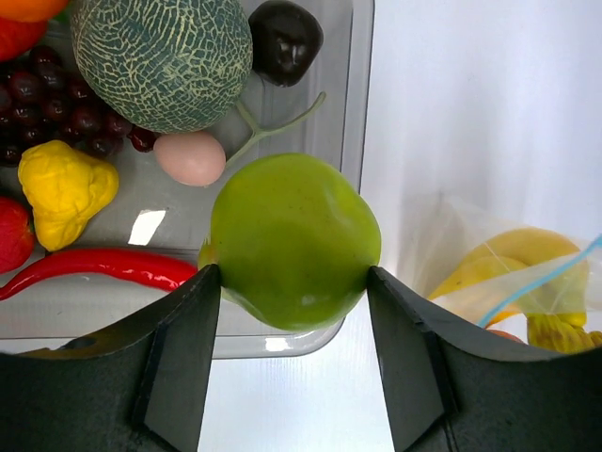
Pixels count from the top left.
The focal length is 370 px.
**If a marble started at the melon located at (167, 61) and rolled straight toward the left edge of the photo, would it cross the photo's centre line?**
no

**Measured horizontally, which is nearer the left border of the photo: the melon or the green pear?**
the melon

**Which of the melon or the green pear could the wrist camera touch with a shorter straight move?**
the green pear

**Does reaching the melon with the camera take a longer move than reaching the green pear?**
yes

